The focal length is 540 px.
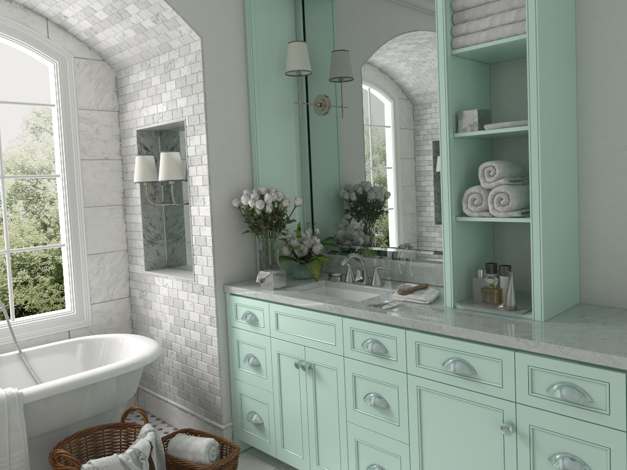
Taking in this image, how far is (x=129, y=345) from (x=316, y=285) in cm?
141

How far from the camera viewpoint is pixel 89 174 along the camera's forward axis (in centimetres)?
417

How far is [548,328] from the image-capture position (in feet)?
7.51

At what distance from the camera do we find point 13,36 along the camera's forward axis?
3793 millimetres

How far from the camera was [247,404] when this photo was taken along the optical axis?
353 centimetres

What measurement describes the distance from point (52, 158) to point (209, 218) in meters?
6.46

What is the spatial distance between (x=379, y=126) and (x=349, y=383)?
1602 millimetres

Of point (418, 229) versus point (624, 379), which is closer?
point (624, 379)

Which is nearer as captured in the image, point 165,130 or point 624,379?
point 624,379

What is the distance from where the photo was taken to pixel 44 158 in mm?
8755

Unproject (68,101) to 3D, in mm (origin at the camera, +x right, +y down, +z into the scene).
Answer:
(-1831, -831, 4061)

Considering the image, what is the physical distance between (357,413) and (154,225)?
227 centimetres

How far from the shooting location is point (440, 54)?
2653 mm

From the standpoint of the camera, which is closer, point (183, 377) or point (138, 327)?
point (183, 377)

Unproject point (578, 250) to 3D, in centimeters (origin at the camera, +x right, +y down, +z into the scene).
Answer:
(131, 19, 268)

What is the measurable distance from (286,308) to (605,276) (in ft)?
5.50

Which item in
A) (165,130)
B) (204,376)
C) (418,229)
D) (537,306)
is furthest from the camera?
(165,130)

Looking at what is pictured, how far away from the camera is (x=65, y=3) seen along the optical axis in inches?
145

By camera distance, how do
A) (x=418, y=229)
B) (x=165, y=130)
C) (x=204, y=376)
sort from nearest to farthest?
(x=418, y=229), (x=204, y=376), (x=165, y=130)

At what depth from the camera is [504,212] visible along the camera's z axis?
2.52 metres

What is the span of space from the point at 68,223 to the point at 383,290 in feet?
7.97

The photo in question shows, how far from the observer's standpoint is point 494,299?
42.1ft

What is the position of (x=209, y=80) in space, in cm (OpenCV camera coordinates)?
(-67, -85, 351)
